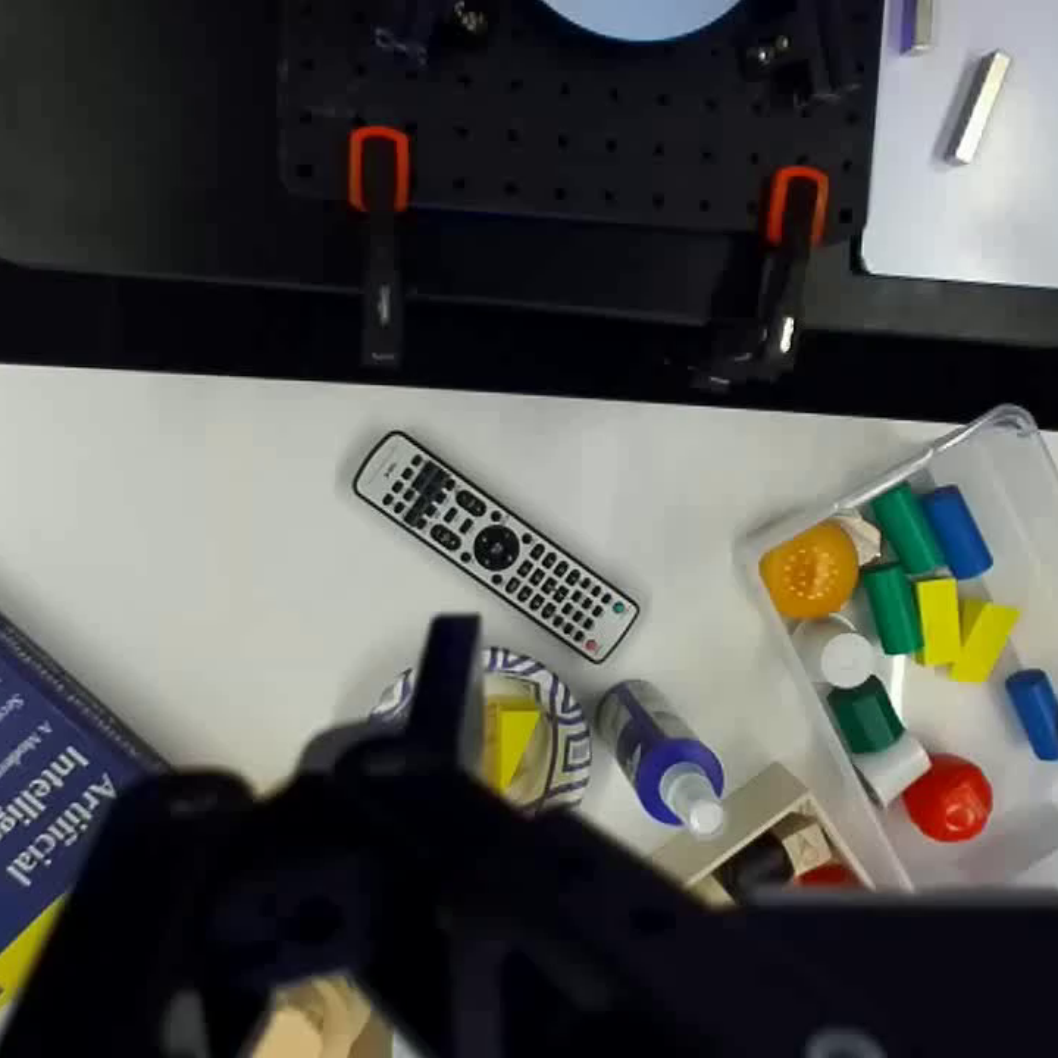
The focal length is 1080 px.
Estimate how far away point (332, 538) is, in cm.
70.9
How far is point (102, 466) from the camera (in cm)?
67.7
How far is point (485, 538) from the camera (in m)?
0.715
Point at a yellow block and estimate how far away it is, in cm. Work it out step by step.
Location: (986, 614)
Edges: (974, 683), (993, 602)
Apparent size = √((993 − 974)² + (683 − 602)²) = 83 px
Real size ≈ 6.1 cm
Depth = focal length × real size / apparent size = 1080 × 6.1 / 83 = 79.4 cm
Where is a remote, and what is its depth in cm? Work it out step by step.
Location: (412, 487)
Edges: (369, 455), (623, 638)
Apparent size = √((623 − 369)² + (638 − 455)²) = 313 px
Real size ≈ 21.2 cm
Depth = focal length × real size / apparent size = 1080 × 21.2 / 313 = 73.2 cm
